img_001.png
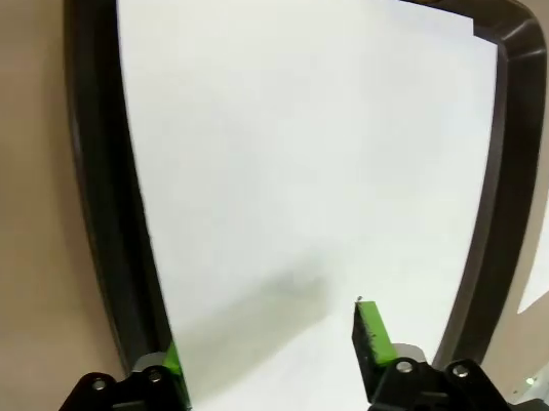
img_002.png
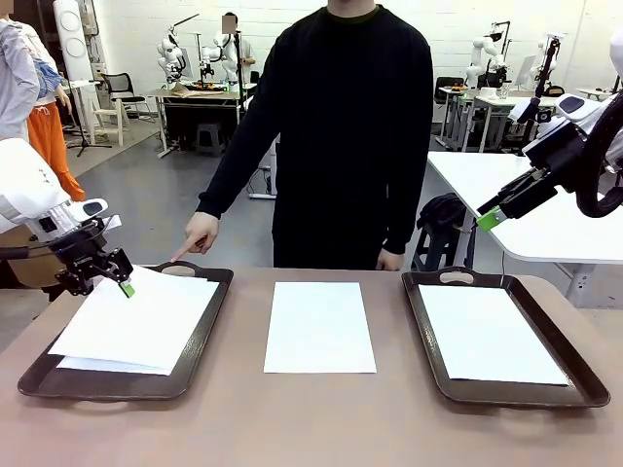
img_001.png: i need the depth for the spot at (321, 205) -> 17.6 centimeters
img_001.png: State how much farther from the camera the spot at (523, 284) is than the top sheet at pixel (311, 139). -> 18.2 centimeters
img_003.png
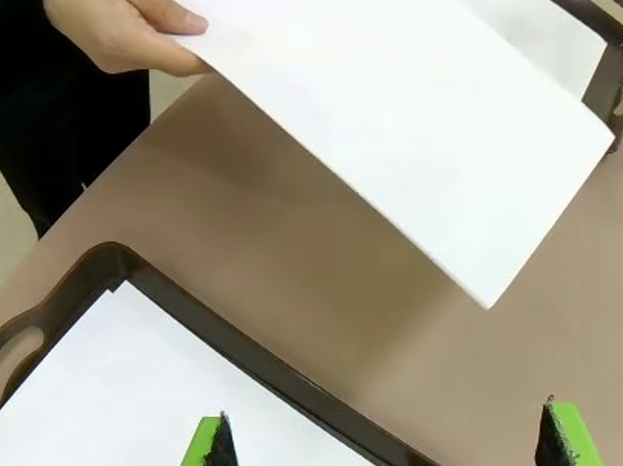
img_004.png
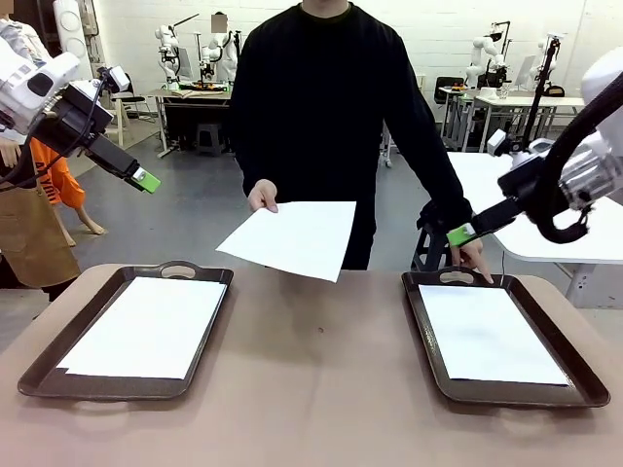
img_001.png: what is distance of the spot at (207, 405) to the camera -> 18.7 centimeters
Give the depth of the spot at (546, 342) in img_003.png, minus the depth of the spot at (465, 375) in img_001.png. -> 43.1 centimeters
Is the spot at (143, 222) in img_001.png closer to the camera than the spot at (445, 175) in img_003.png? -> yep
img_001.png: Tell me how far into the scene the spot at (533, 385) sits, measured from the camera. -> 71.4 centimeters
